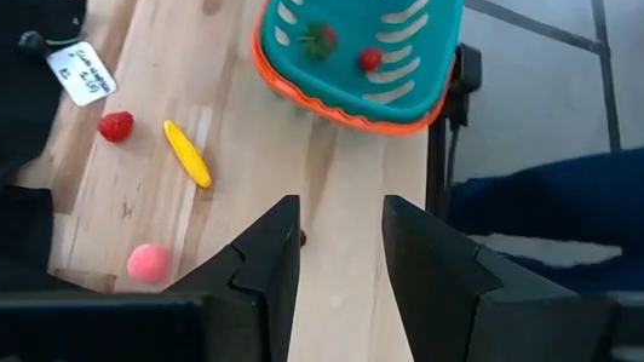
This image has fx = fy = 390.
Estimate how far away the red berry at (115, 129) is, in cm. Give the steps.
Actual size ≈ 2.5 cm
Edges: (115, 113), (115, 143)
Size in the image = 143 − 113 = 30 px
Depth = focal length × actual size ÷ size in the image = 390 × 2.5 ÷ 30 = 32.5 cm
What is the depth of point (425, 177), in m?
0.417
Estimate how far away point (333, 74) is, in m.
0.410
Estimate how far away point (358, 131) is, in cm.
40.4
